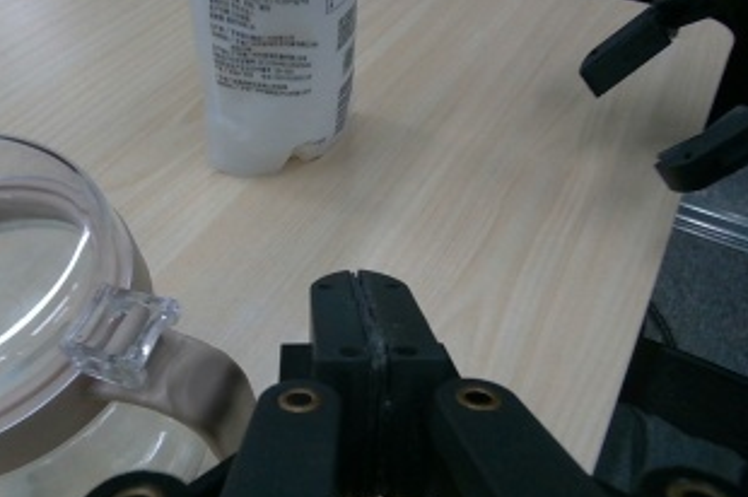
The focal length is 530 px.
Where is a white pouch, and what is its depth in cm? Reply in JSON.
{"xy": [276, 32], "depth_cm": 20.8}
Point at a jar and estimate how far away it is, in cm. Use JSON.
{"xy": [34, 394], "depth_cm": 11.2}
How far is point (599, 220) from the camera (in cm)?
25.4
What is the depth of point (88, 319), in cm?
11.1
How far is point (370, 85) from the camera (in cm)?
32.4
